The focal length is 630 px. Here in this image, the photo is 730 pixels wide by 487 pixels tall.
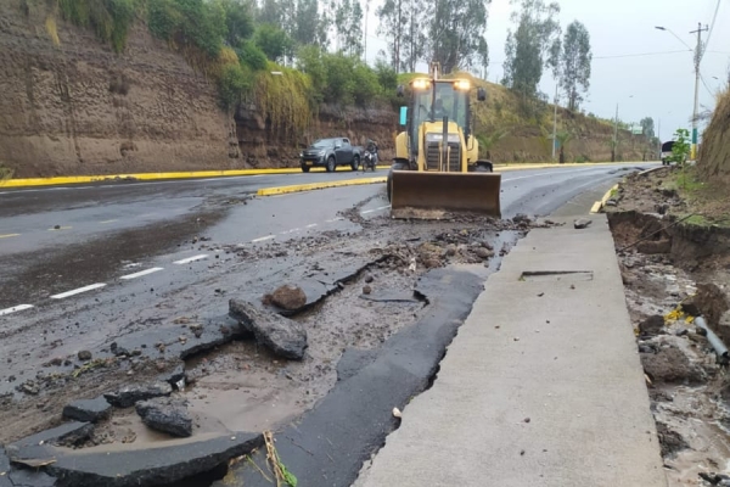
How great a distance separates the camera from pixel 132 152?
2588 centimetres

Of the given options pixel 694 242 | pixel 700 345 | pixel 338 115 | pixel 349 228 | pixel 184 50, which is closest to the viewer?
pixel 700 345

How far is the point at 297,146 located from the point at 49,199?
2403 centimetres

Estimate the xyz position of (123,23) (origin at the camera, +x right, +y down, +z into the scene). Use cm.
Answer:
(-990, -901, 2580)

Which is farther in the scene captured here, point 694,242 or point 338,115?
point 338,115

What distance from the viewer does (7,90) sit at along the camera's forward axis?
69.2 ft

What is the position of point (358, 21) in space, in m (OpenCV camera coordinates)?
(-0.74, -24.67, 69.88)

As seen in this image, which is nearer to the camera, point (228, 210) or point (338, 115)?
point (228, 210)

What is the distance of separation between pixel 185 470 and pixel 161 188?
1651cm

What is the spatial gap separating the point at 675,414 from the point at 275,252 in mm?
5750

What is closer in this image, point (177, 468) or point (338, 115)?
point (177, 468)

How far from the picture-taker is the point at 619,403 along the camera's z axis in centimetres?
378

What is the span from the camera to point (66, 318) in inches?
212

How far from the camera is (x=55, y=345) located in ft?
15.4

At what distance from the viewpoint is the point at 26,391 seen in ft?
12.7

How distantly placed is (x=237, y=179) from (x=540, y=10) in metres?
64.5

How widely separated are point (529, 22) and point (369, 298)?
2997 inches

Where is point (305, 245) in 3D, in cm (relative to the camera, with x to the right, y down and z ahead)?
(-89, 3, 947)

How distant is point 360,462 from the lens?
3314 mm

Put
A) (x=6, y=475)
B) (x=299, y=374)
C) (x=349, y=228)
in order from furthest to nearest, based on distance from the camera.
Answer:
(x=349, y=228)
(x=299, y=374)
(x=6, y=475)

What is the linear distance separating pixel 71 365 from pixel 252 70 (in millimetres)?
31361

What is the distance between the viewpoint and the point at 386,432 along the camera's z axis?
3643 mm

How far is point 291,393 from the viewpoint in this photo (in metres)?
4.09
